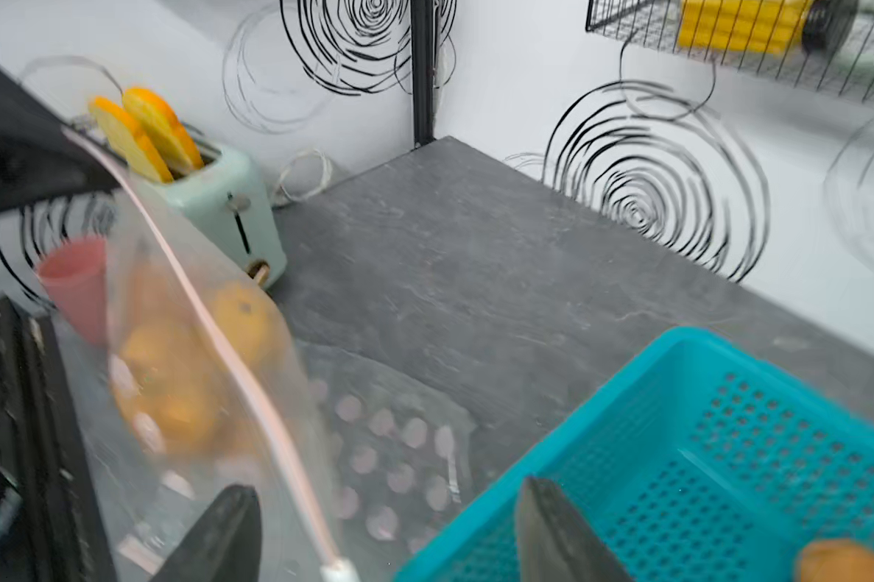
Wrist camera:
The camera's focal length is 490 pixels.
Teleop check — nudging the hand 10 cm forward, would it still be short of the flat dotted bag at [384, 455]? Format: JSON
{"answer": true}

